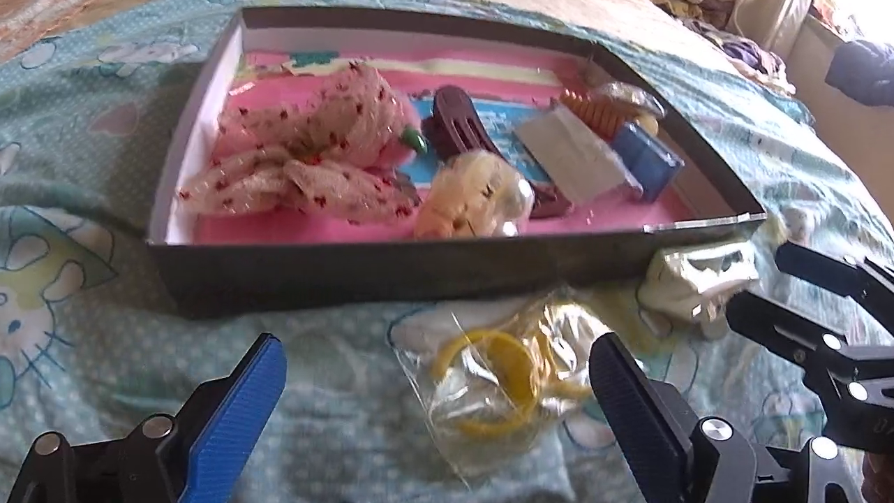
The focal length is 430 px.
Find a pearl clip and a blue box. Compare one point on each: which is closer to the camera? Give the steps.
Pearl clip: pixel (478, 203), depth ~ 15.4 cm
Blue box: pixel (649, 158), depth ~ 22.8 cm
Compare the depths: 15.4 < 22.8
Closer to the camera: pearl clip
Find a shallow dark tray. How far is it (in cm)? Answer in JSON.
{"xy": [366, 266], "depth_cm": 13.4}
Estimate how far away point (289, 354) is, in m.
0.13
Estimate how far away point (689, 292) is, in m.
0.16
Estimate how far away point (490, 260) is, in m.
0.15
